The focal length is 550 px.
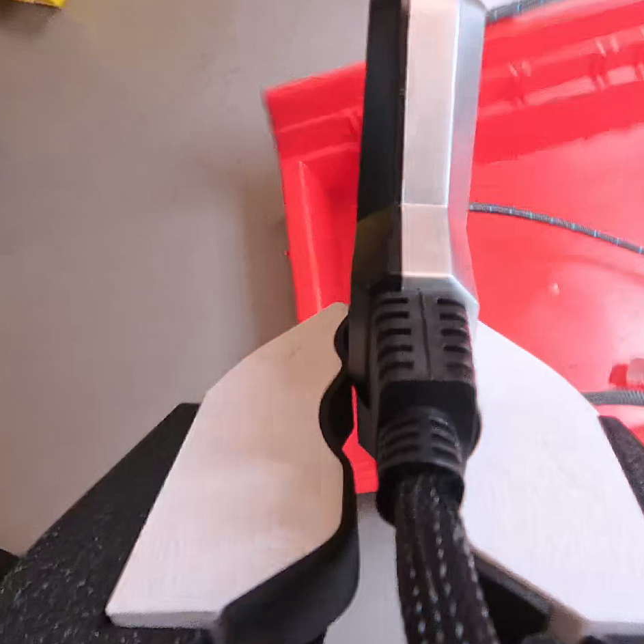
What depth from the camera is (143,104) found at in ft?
1.579

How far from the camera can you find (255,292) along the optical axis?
400 millimetres

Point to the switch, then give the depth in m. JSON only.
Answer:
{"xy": [429, 119], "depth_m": 0.091}

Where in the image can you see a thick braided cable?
[458,617]

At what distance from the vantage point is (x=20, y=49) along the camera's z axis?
0.546 metres

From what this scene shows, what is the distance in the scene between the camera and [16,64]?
1.776 ft

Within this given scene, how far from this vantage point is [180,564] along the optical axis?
0.229 feet

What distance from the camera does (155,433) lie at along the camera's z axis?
92 mm

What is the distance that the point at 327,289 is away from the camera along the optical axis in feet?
1.115
